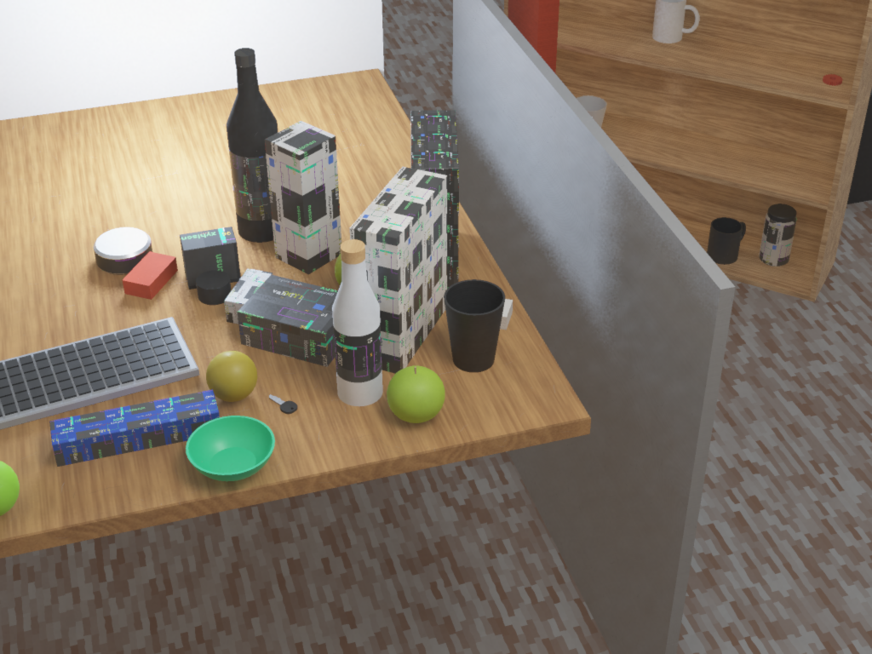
Operator: What distance separates the cup @ (473,329) from the box @ (304,196)?
[1] 0.25 meters [2] 0.68 meters [3] 0.49 meters [4] 0.35 meters
Robot: [4] 0.35 meters
Operator: Roughly how far is the point at (490,238) from the bowl @ (230,447) in the actual scene?
[1] 0.56 meters [2] 1.02 meters [3] 1.86 meters
Robot: [2] 1.02 meters
Operator: Which of the box @ (304,196) and the point at (448,527) is the camera farther from?
[1] the point at (448,527) [2] the box @ (304,196)
Robot: [1] the point at (448,527)
Operator: What distance is the bowl @ (230,447) from the camera at?
[1] 1.65 meters [2] 0.97 meters
Robot: [1] 1.65 meters
Operator: how far away is the point at (448,527) from the point at (142,336)
[1] 1.54 meters [2] 0.55 meters [3] 0.33 meters [4] 0.92 meters
Robot: [4] 0.92 meters
Operator: What's the spatial distance between the point at (417,257) and the point at (514,389)?
[1] 0.22 meters [2] 0.11 meters
Robot: [1] 0.22 meters
